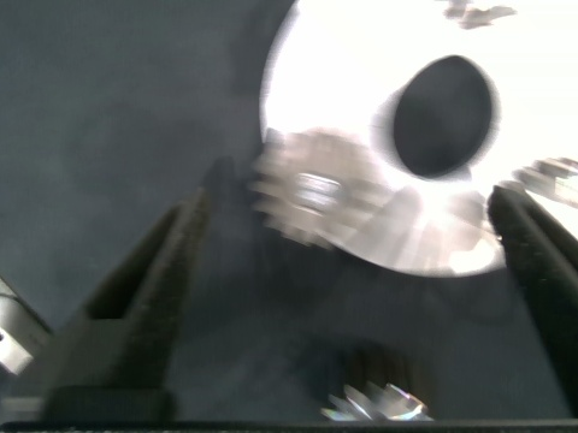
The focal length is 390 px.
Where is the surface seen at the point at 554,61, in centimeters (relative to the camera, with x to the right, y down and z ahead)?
(9.6, -5.6, 13.4)

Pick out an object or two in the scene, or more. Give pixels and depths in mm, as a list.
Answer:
- bright white disc (548, 108): 140 mm

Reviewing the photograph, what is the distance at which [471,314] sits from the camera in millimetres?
184

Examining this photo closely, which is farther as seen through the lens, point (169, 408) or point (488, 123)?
point (488, 123)

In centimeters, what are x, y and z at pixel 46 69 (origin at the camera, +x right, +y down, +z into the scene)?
(-9.8, -6.0, 16.3)

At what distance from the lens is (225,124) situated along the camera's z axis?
6.40 inches

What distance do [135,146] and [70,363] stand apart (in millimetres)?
118

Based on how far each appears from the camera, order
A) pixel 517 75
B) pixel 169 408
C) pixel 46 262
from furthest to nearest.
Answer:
pixel 46 262 > pixel 517 75 > pixel 169 408

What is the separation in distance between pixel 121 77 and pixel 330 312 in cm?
13.9

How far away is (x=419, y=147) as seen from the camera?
0.510 feet

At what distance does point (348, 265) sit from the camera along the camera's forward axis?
0.18 meters

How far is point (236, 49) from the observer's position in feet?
0.50

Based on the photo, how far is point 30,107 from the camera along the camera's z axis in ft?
0.56

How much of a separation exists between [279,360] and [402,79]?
15.0 centimetres

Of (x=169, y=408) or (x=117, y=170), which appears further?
(x=117, y=170)

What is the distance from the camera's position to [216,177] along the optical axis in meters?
0.17

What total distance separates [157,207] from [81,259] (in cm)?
5.1

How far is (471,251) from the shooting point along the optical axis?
0.17m
